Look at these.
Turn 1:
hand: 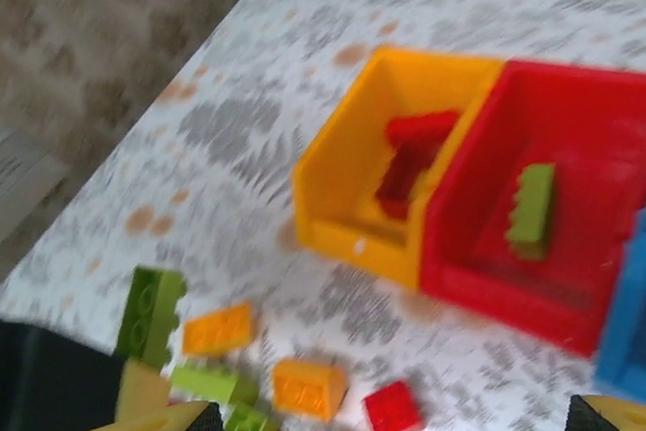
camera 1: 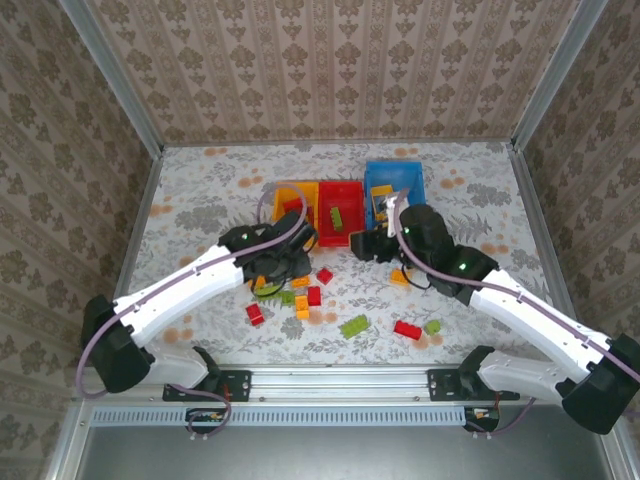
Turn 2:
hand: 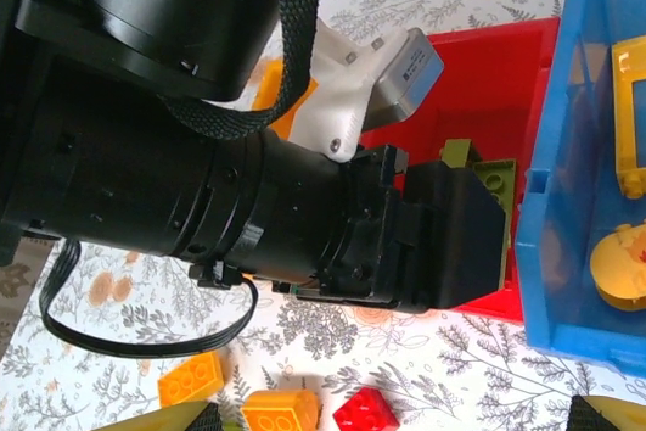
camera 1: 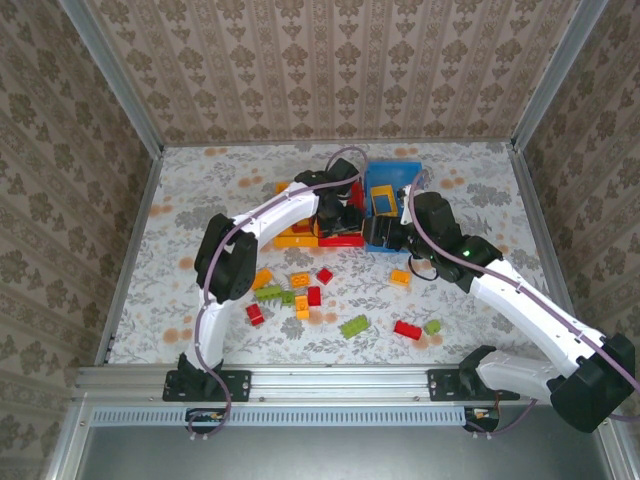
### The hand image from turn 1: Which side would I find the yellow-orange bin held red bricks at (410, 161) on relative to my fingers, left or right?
right

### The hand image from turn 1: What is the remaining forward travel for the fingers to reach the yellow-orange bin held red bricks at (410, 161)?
33.5 cm

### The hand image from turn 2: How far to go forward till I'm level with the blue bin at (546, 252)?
12.4 cm

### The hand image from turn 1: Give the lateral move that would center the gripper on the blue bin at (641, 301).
11.5 cm to the right

